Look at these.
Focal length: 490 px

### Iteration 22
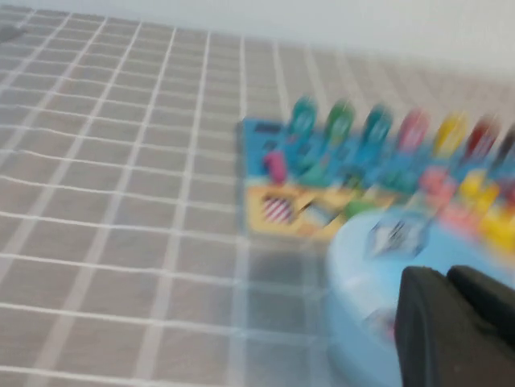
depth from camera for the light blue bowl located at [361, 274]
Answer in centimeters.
31.8
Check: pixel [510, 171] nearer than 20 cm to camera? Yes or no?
no

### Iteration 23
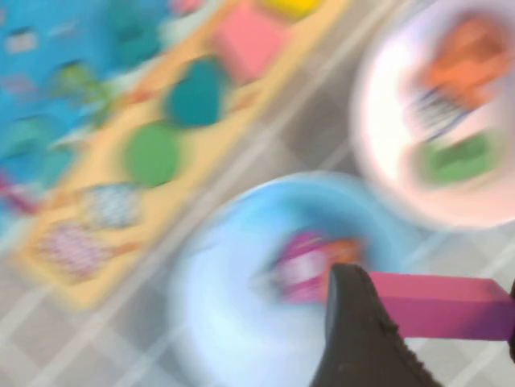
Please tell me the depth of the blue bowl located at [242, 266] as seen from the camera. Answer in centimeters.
27.0
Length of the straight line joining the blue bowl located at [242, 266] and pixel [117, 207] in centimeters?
7.6

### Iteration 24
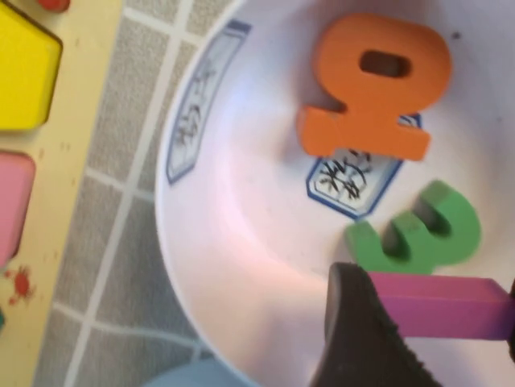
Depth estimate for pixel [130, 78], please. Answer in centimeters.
13.4
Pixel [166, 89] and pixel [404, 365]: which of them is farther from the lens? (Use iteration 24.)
pixel [166, 89]

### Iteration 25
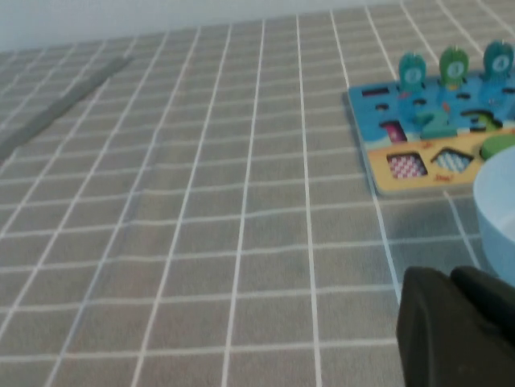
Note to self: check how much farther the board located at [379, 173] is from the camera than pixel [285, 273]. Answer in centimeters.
5.5
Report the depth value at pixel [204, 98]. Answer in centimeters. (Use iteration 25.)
50.0
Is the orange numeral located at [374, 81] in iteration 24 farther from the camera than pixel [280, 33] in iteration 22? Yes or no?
no
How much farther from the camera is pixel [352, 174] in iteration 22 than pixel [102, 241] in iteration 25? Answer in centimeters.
7.1
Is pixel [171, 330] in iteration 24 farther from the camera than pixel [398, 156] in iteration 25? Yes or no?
no
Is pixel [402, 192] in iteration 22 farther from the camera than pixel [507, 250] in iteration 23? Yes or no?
yes
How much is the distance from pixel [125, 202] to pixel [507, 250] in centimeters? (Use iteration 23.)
21.3
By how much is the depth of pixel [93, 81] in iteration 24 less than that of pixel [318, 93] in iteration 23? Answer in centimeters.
13.5
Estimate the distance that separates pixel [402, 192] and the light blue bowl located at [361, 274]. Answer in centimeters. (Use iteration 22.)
11.6
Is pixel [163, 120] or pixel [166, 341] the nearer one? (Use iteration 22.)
pixel [166, 341]
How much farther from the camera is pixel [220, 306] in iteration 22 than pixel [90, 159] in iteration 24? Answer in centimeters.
14.9
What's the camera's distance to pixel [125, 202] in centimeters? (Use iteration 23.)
26.9
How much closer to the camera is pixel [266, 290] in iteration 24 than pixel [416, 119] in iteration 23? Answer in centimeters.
12.5
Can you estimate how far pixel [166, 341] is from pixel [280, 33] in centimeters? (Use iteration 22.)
50.4
